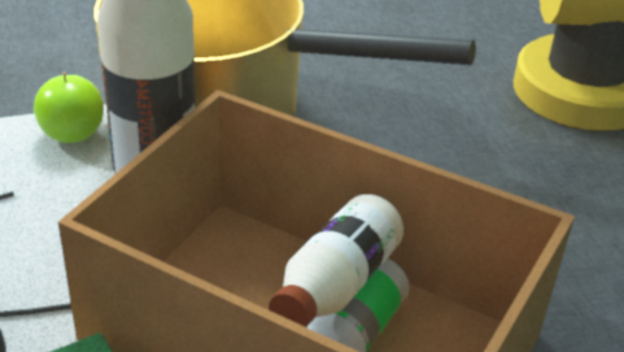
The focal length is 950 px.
I want to know how far the bottle located at (339,260) is from the camera.
(a) 41.1 in
(b) 25.6 in
Answer: b
I want to know how far the point at (365,47) is from the camera.
(a) 51.3 in
(b) 21.8 in
(c) 33.5 in
Answer: c
I want to know how far the point at (510,172) is from the camera.
(a) 36.2 in
(b) 19.2 in
(c) 10.2 in
(d) 68.3 in
Answer: a
